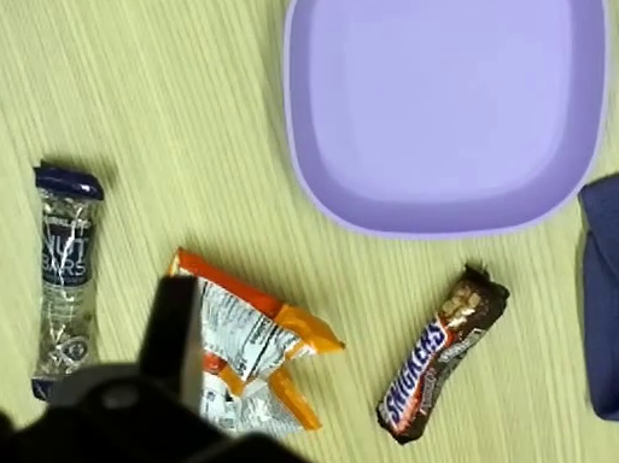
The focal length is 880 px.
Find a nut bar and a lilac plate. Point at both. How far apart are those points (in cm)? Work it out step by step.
Nut bar: pixel (65, 276), depth ≈ 55.6 cm
Lilac plate: pixel (448, 71), depth ≈ 53.1 cm
Difference in the image plane ≈ 26.7 cm
Depth difference = 55.6 - 53.1 = 2.5 cm
Distance = √(difference in the image plane² + depth difference²) = √(26.7² + 2.5²) = 26.8 cm
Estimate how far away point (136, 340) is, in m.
0.592
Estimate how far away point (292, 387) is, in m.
0.566
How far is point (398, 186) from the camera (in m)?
0.554
